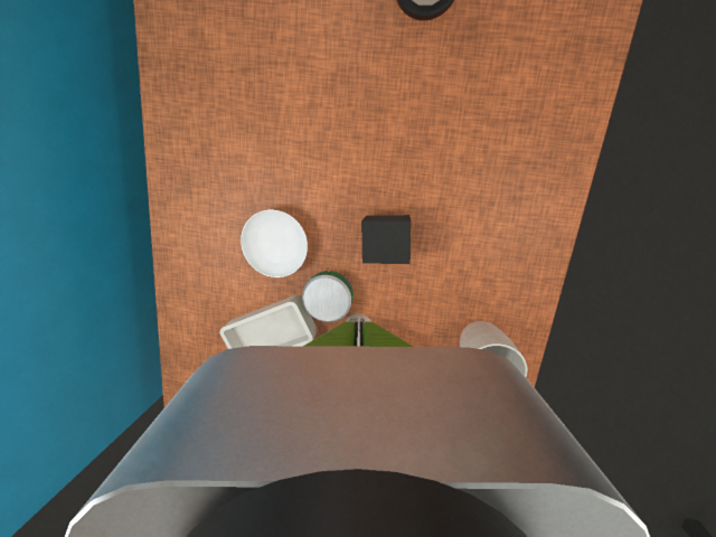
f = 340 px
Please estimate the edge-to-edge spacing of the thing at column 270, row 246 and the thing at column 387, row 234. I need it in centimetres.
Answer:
9.5cm
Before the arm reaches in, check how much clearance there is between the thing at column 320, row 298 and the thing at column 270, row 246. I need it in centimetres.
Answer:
2.7cm
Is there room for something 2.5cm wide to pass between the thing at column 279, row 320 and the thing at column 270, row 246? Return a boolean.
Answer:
True
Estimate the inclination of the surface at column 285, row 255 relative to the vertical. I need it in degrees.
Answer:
89 degrees
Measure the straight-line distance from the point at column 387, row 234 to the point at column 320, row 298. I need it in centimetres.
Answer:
16.5cm
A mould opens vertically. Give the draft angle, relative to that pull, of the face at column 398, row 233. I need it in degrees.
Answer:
90 degrees
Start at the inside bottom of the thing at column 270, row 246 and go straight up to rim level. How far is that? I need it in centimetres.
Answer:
2.2cm
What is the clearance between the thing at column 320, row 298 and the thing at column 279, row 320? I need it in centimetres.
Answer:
1.0cm
